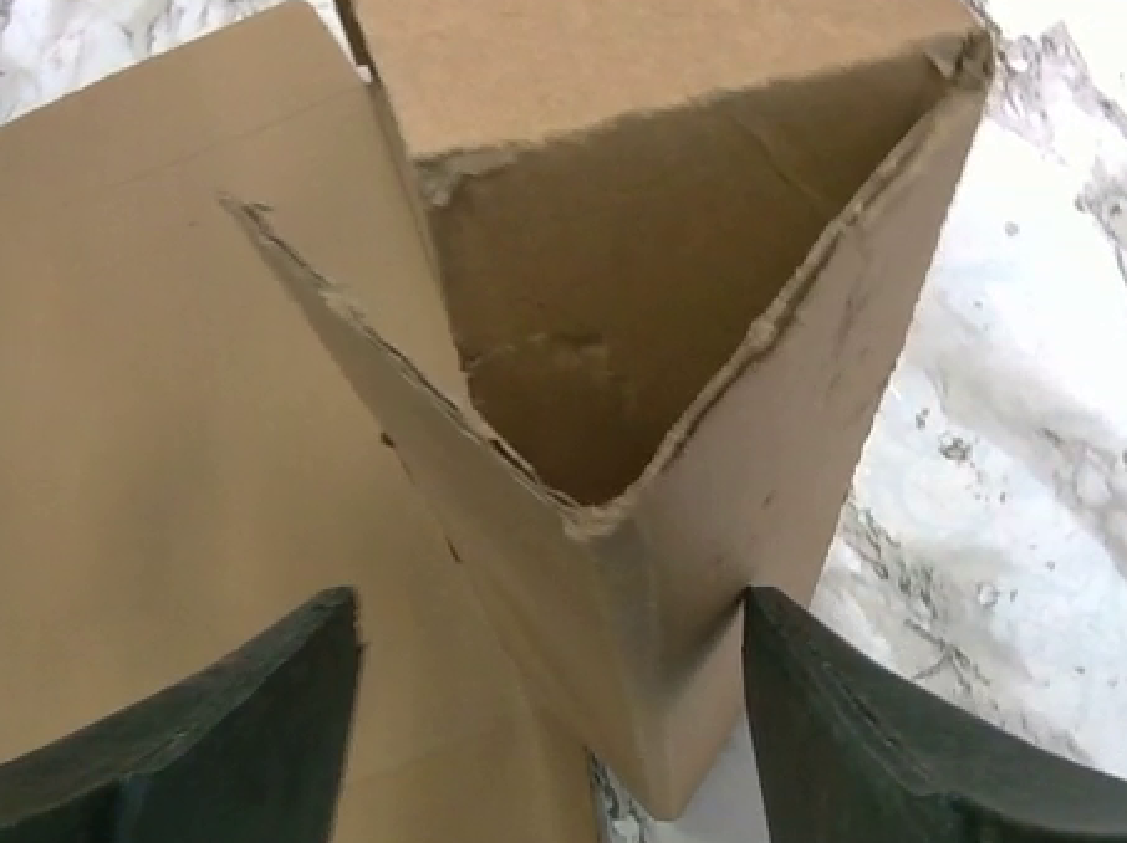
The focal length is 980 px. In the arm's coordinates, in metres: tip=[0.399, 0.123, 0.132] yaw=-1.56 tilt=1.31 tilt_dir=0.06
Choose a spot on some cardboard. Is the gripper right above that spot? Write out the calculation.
Cardboard: pixel (93, 456)
Going straight down, the gripper lands at: (651, 745)
Gap right in the picture ~ -0.183 m
Gap up in the picture ~ 0.103 m
Picture right, in the arm's axes = (cos(yaw), sin(yaw)) = (cos(-1.56), sin(-1.56)) = (0.011, -1.000)
Picture up, in the arm's axes = (-sin(yaw), cos(yaw)) = (1.000, 0.011)
Move = gap right * picture right + gap up * picture up = -0.183 * (0.011, -1.000) + 0.103 * (1.000, 0.011) = (0.101, 0.184) m
Goal = tip + move = (0.399, 0.123) + (0.101, 0.184) = (0.500, 0.307) m
Length of the move = sqrt(0.101**2 + 0.184**2) = 0.210 m
Lined up (within 0.02 m)? 0.210 >= 0.02, so no
